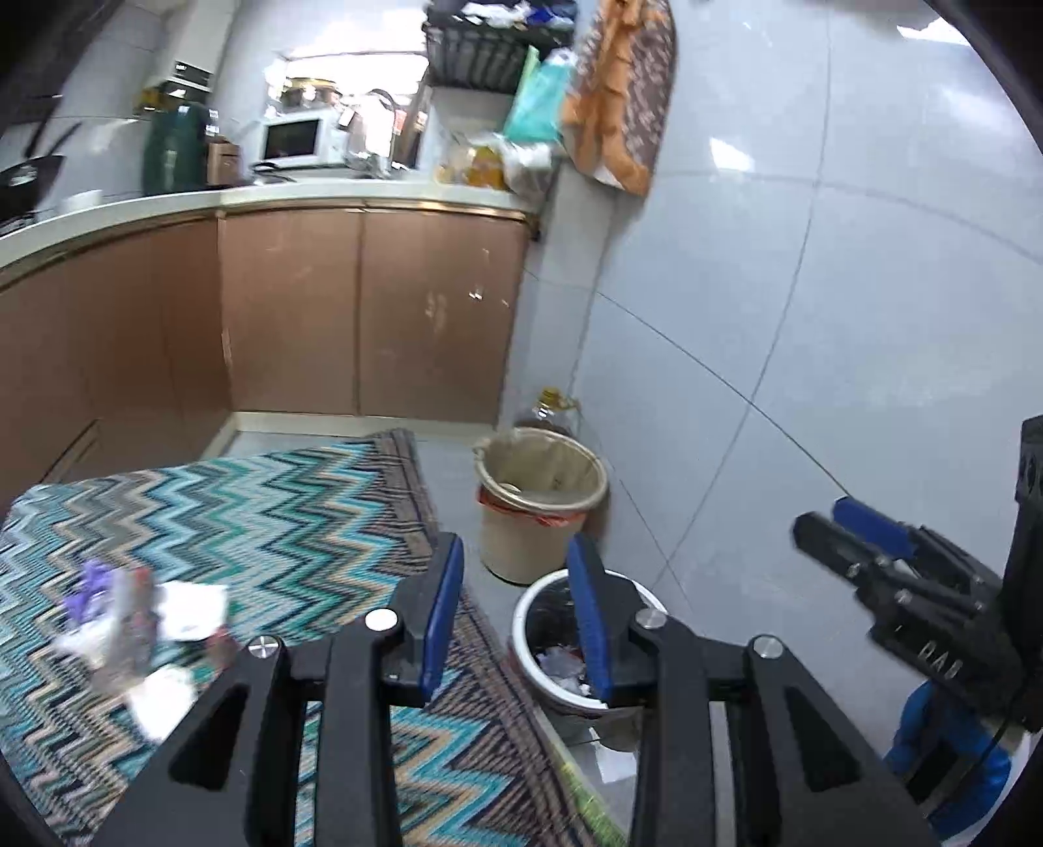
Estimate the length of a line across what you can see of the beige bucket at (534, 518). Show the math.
Real span ≈ 22.1 cm
Opposite edges: (483, 508), (599, 501)
Apparent span = √((599 - 483)² + (508 - 501)²) = 116 px
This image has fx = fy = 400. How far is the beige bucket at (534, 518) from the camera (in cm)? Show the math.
Depth = focal length × real span / apparent span = 400 × 22.1 / 116 = 76.2 cm
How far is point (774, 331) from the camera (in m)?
0.40
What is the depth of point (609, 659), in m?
0.07
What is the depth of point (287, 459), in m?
0.39
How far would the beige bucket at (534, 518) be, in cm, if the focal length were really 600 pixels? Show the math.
Depth = focal length × real span / apparent span = 600 × 22.1 / 116 = 114.3 cm
